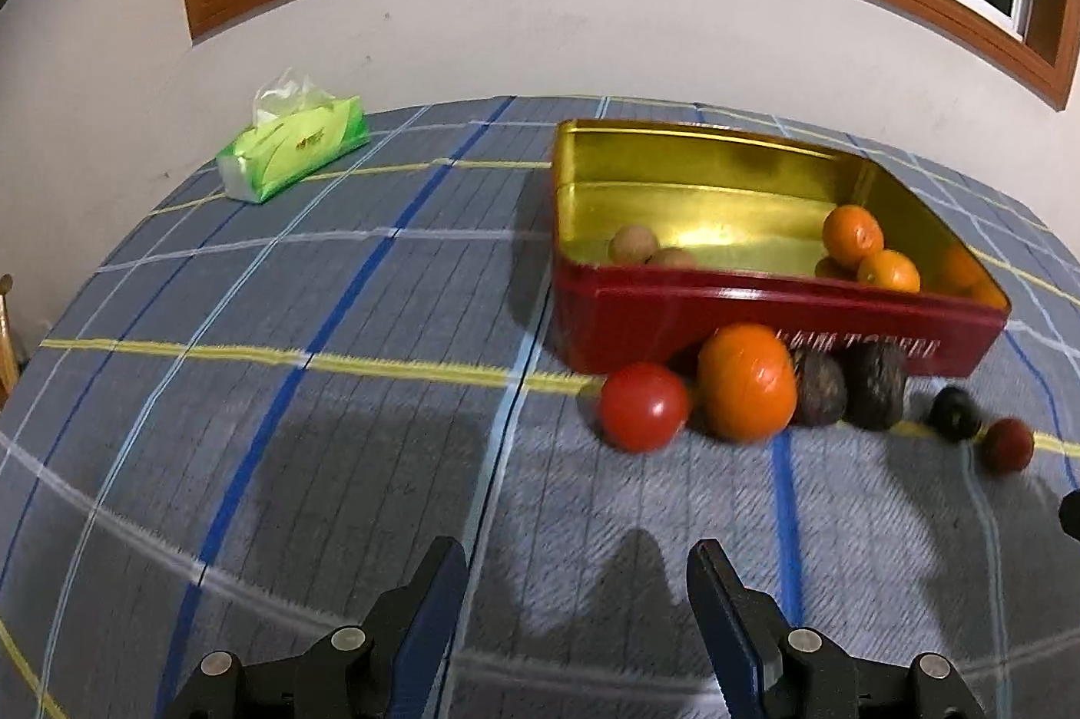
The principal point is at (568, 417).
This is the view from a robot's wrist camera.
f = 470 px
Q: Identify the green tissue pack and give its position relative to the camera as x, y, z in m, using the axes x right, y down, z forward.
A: -0.243, -0.262, 0.305
